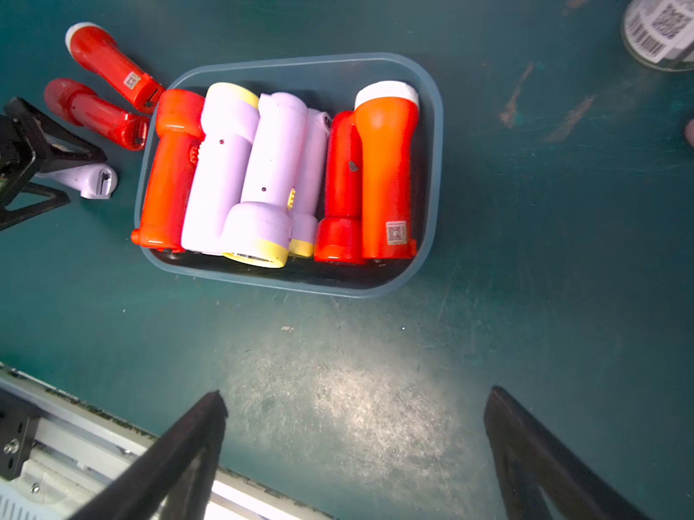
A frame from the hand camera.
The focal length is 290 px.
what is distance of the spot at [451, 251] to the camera ~247 millimetres
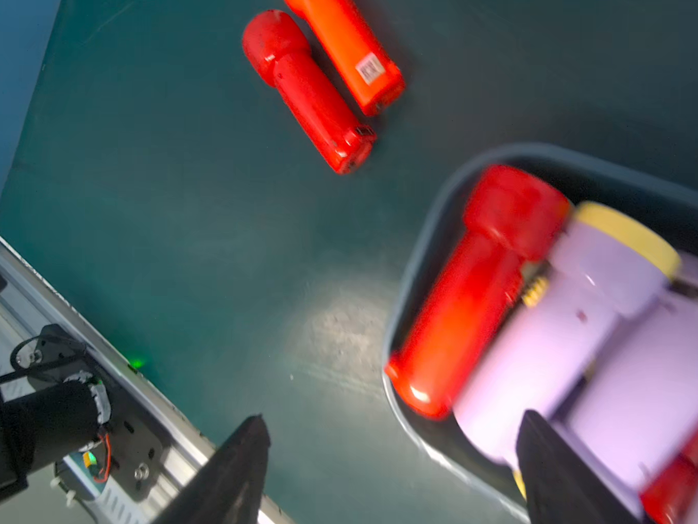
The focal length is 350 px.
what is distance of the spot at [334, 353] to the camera ~283 millimetres
